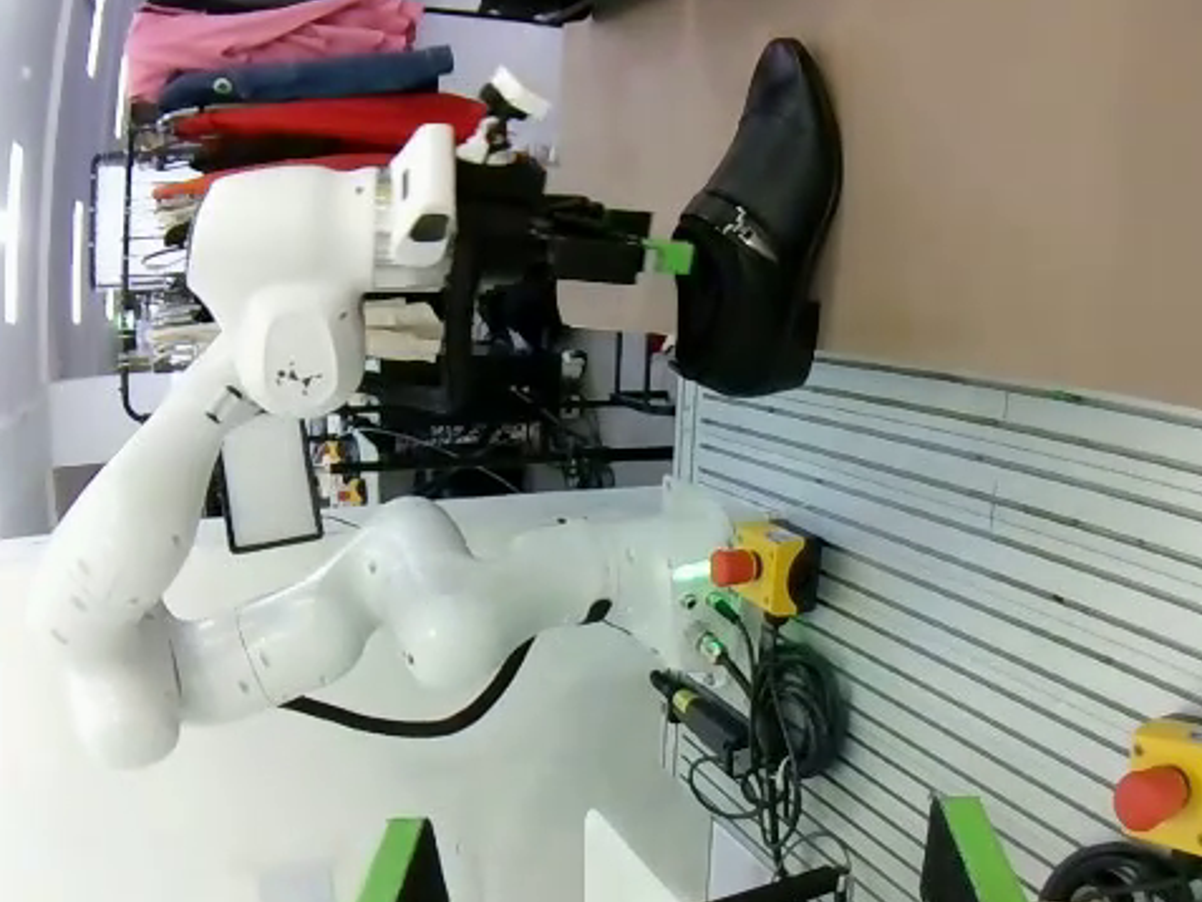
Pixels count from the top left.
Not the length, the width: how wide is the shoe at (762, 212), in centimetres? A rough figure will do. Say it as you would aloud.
ten centimetres
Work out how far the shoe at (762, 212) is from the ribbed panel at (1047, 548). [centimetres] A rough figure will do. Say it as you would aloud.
thirty-three centimetres
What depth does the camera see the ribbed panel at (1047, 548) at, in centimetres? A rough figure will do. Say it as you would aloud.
sixty-six centimetres
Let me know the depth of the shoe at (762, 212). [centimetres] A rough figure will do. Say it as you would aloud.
sixty-one centimetres
